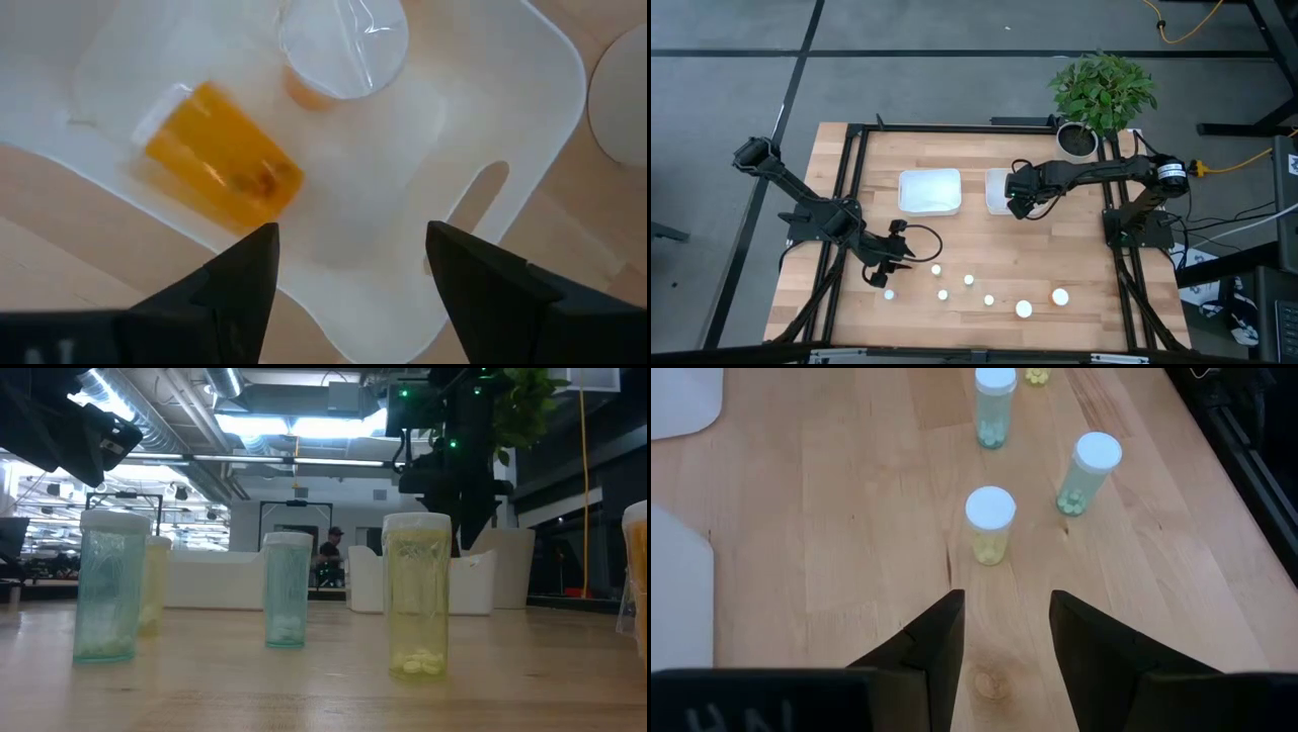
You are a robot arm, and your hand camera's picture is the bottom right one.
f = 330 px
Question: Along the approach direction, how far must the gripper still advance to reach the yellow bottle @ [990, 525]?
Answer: 74 mm.

